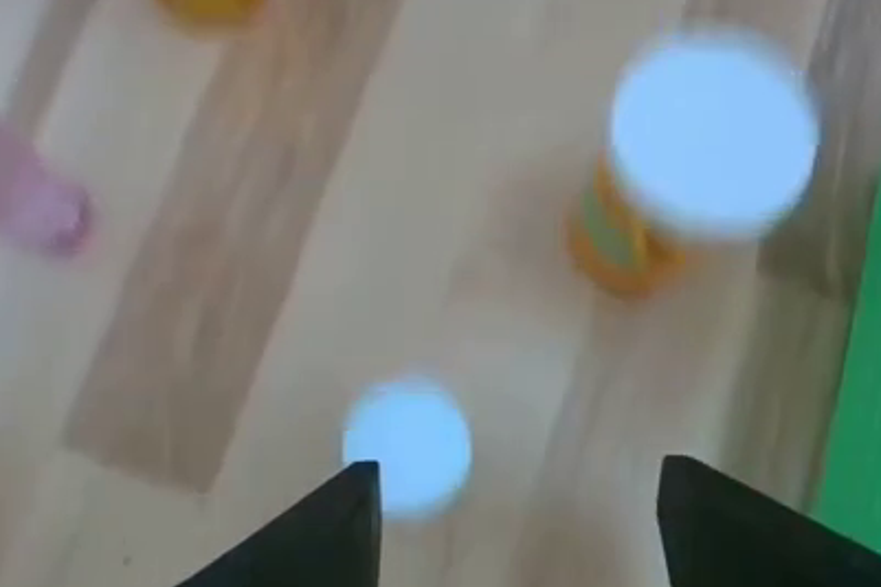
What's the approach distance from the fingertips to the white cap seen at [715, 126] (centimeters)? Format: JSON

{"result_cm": 5.5}

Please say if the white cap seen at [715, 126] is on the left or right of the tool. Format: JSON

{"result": "right"}

